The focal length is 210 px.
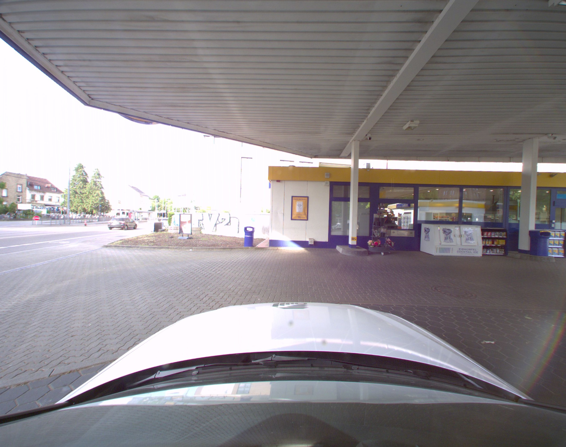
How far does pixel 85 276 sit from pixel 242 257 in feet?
14.2

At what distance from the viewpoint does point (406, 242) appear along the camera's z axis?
9.24 m

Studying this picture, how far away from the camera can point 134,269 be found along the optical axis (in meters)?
6.41

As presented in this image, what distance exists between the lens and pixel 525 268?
6.59m

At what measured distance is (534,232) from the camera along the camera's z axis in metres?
7.85

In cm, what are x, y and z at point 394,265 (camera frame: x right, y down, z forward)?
(331, 133, 654)

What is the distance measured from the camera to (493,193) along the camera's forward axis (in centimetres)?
1123

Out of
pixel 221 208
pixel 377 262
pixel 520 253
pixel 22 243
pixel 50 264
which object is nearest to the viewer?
pixel 377 262

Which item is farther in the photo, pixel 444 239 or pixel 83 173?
pixel 83 173

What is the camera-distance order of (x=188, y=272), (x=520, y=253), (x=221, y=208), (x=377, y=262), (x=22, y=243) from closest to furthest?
1. (x=188, y=272)
2. (x=377, y=262)
3. (x=520, y=253)
4. (x=22, y=243)
5. (x=221, y=208)

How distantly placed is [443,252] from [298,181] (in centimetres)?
641

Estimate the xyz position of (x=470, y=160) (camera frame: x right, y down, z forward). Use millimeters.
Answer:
(9179, -3068, 10578)

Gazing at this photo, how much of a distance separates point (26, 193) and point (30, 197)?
1.47m

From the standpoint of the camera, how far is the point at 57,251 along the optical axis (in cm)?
1016

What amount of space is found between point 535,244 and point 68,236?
28.1 metres

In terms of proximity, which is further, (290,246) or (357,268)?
(290,246)

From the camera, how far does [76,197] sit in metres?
62.1

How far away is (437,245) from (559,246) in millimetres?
5353

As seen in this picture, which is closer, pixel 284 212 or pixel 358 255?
pixel 358 255

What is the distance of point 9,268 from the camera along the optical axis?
6.92 metres

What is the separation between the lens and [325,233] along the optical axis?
9321mm

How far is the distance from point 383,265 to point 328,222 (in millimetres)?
3272

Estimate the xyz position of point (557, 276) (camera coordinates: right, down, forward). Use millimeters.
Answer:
(7476, 1474, 5848)
